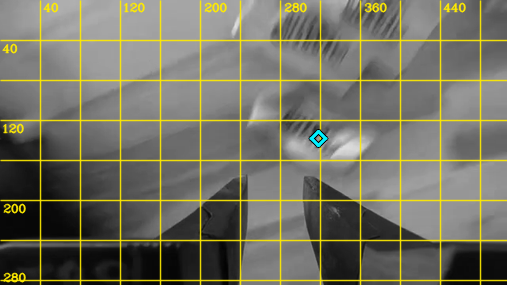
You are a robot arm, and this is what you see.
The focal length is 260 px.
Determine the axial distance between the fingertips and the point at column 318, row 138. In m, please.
0.028 m
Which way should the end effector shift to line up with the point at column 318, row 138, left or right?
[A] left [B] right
B
